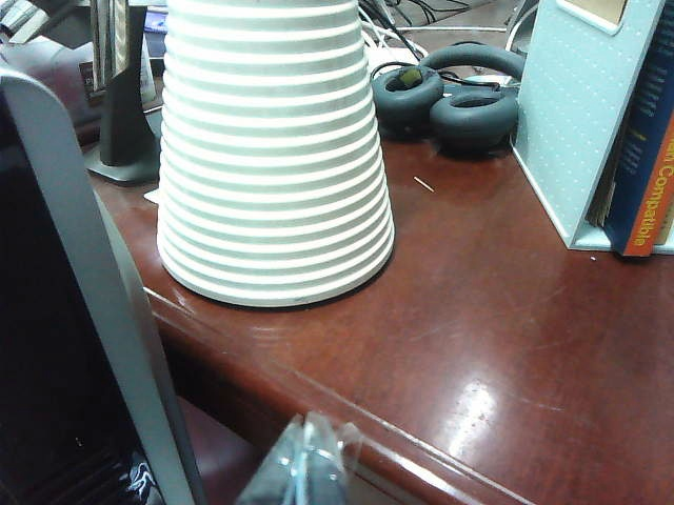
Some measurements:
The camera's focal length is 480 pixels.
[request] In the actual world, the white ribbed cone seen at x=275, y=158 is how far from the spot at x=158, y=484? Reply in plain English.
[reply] They're about 18.0 cm apart.
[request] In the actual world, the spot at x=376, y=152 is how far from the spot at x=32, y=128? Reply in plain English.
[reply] They're about 21.7 cm apart.
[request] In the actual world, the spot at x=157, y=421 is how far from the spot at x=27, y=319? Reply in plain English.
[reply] They're about 7.6 cm apart.
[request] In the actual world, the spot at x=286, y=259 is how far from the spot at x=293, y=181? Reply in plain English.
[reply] They're about 4.9 cm apart.
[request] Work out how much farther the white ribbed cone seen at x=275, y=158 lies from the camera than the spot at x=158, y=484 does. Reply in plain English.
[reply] About 5.1 cm further away.
